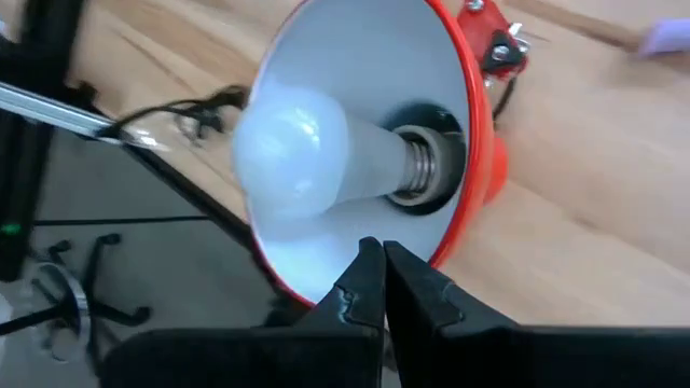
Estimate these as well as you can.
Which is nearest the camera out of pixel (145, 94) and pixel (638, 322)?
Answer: pixel (638, 322)
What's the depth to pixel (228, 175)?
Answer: 311mm
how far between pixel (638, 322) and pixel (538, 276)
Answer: 55mm
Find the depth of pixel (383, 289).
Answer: 73mm
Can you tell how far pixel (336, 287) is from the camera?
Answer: 73mm
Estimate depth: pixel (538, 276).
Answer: 217mm
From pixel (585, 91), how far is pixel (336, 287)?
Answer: 203mm
